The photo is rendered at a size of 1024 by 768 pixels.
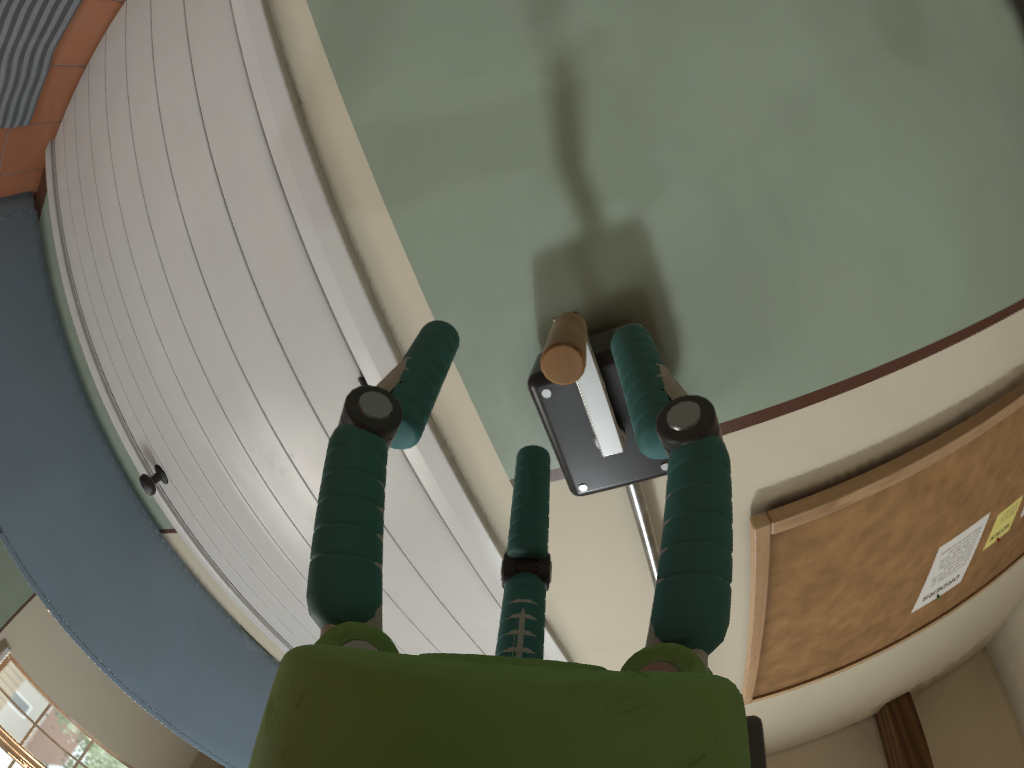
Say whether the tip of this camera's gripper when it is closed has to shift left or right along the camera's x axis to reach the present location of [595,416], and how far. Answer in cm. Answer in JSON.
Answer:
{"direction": "right", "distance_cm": 5.1}

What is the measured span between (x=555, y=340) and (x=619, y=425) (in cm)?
12.1

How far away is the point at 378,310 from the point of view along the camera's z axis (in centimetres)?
36.8

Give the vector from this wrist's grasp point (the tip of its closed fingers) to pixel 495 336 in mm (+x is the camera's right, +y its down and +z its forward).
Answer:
(-22, -50, 232)

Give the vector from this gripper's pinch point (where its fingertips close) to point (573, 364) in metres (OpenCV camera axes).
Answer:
(0.022, -0.015, 0.053)

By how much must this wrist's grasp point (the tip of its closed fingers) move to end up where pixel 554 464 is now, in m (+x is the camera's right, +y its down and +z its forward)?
(0.037, 0.079, 0.273)

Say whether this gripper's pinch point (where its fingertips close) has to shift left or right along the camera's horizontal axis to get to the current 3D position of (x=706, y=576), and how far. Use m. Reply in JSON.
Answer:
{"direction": "right", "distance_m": 0.024}

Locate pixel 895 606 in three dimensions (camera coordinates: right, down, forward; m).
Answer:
(0.696, 0.404, 0.378)

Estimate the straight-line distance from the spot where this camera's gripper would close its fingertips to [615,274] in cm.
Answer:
22.9

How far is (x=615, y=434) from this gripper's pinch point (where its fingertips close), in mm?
157

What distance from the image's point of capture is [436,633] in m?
0.59

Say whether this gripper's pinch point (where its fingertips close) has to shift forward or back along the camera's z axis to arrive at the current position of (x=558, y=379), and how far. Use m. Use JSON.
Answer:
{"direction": "forward", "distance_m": 0.057}

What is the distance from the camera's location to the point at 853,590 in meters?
0.38

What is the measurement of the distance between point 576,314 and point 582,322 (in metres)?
0.01

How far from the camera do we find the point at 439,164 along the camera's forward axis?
0.31m

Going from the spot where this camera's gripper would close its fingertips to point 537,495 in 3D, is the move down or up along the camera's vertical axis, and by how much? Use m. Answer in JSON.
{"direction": "down", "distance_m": 0.034}

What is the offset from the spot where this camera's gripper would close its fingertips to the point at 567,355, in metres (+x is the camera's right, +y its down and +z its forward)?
(0.019, -0.019, 0.051)

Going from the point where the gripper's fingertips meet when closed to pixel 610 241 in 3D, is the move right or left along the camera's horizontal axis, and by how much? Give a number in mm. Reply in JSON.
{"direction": "right", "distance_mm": 76}

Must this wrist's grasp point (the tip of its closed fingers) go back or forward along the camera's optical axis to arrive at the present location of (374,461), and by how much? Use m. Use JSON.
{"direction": "back", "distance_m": 0.054}
